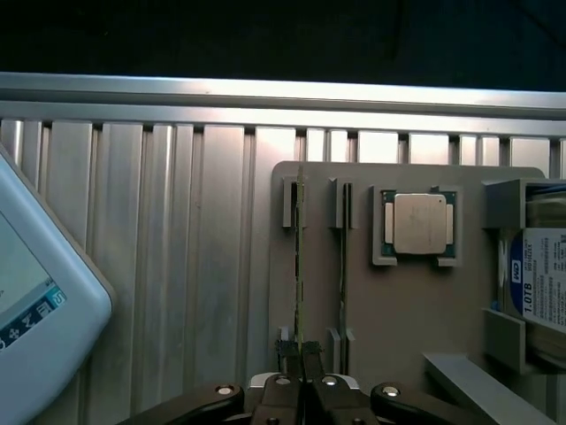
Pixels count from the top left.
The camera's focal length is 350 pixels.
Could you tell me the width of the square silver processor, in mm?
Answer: 43
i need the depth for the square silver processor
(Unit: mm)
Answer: 244
